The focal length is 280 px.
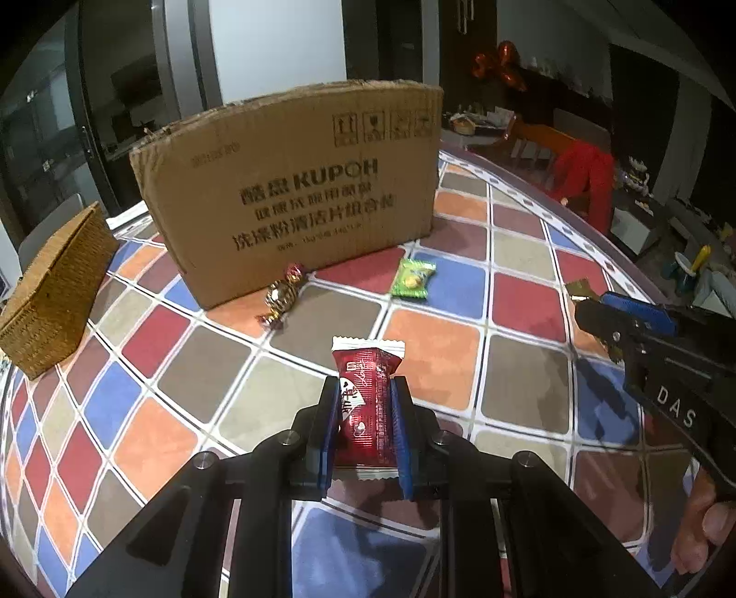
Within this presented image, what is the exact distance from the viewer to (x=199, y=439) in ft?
0.490

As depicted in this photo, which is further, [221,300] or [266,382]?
[221,300]

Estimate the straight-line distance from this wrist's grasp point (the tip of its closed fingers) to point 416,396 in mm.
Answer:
53

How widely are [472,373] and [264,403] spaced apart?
0.451 ft

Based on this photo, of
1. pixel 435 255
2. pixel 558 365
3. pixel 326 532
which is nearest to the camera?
pixel 326 532

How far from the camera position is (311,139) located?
0.159 metres

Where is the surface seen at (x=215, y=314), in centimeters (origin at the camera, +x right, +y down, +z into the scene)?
(-12.9, 0.1, 22.1)

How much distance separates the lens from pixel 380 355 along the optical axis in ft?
0.384

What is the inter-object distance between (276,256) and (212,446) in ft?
0.494

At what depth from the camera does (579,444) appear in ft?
0.431

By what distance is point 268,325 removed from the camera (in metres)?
0.209

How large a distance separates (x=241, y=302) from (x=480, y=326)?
7.73 inches

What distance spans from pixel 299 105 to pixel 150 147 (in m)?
0.098

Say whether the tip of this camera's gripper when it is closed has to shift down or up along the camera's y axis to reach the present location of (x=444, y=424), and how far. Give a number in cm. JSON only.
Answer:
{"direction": "down", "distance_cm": 3.2}

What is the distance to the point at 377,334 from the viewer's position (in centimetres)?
20.1

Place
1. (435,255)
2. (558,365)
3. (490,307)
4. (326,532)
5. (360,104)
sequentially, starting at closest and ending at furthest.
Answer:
(326,532) < (360,104) < (558,365) < (490,307) < (435,255)

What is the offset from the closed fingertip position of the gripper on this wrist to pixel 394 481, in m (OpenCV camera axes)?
(0.017, 0.057, 0.004)

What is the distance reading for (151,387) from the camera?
0.174m

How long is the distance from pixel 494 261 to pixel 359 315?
5.70 inches

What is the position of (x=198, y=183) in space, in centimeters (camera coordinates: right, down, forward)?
(-10.7, -8.4, 14.6)

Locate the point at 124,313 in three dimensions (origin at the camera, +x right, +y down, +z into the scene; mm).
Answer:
(-266, 1, 230)

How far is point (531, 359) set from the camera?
17.9 cm

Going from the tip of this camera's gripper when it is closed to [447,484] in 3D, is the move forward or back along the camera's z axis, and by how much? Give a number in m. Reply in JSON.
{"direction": "back", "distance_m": 0.072}

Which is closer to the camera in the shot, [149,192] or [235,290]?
[149,192]

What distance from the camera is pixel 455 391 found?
169 mm

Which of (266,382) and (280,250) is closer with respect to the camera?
(266,382)

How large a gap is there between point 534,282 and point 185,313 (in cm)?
32.5
